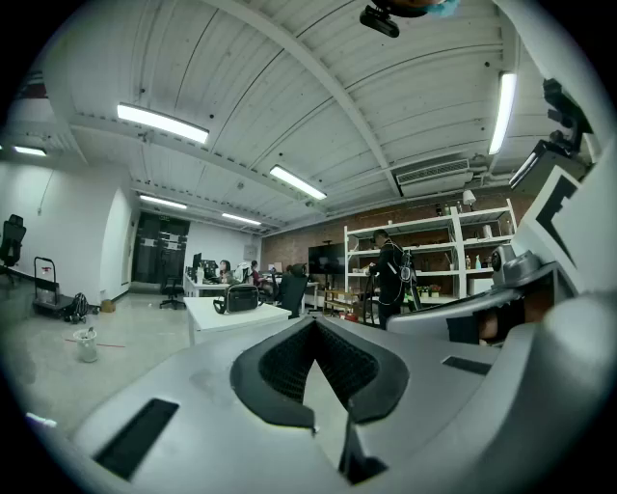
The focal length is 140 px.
Please tell me the depth of pixel (383, 162) as seen from the camera. In m, please. No need to be exact. Format: JSON
Answer: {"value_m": 1.9}
quick q: the bag at (238, 297) under 0.6 m from the cam? Format: JSON
Answer: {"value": false}
Give me the range from the camera to pixel (199, 247). In m, please. No need to be exact. Format: JSON
Answer: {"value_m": 4.1}
How far away from the viewer does pixel (333, 291) sit? In m, please. No need to be exact. Format: JSON
Answer: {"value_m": 2.9}
